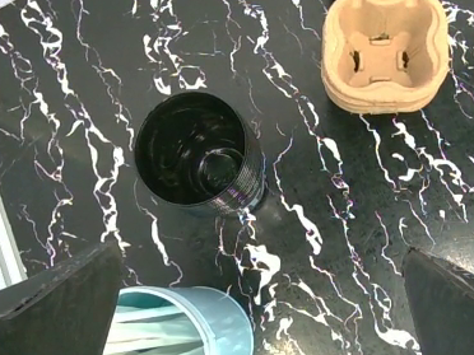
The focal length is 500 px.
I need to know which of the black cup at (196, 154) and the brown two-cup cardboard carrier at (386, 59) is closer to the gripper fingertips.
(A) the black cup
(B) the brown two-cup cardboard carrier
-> (A)
